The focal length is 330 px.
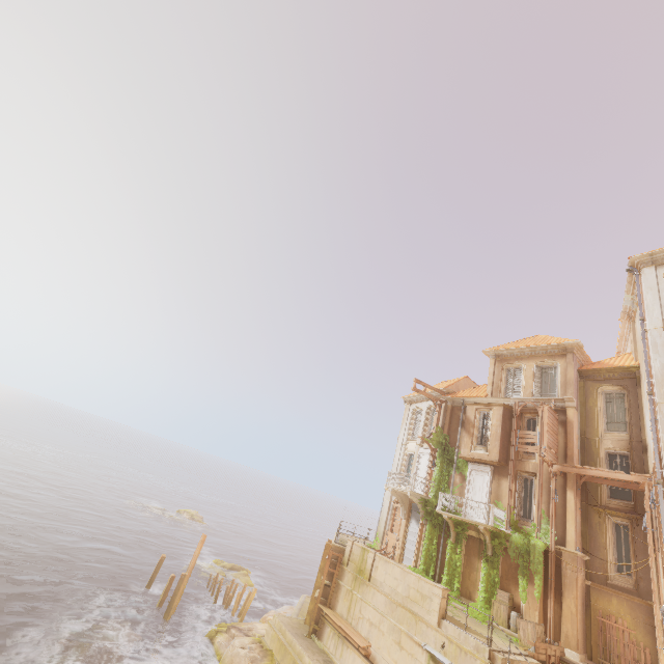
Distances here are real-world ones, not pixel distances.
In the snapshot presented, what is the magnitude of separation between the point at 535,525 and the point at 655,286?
47.3 ft

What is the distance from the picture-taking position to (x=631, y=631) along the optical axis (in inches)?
609

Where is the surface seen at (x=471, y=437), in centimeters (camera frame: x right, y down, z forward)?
(998, 753, 2375)

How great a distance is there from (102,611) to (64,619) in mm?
3332

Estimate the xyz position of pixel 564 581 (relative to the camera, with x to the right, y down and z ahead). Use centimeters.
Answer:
(1177, 1261, 1678)

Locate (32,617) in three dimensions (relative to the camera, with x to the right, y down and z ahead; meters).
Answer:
(-18.09, 17.27, 20.06)

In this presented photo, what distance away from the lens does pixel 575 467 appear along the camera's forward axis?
18375mm

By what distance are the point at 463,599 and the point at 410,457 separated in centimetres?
1058

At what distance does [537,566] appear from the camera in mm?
17547

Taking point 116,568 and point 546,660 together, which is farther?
point 116,568

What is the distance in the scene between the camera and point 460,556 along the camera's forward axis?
20.6 m

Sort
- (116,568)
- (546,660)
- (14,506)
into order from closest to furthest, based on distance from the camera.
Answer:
(546,660) < (116,568) < (14,506)

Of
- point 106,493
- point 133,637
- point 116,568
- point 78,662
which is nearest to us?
point 78,662

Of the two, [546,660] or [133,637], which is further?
[133,637]

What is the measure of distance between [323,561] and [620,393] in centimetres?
2270

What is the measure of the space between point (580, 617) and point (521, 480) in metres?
6.57

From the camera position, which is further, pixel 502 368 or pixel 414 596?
pixel 502 368

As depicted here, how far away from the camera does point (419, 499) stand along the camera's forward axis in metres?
23.6

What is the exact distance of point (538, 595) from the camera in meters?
17.0

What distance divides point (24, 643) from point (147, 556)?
20.0 meters

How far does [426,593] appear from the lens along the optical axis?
16344mm

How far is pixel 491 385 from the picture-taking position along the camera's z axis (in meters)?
24.9

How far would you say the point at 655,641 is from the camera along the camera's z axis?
1492cm
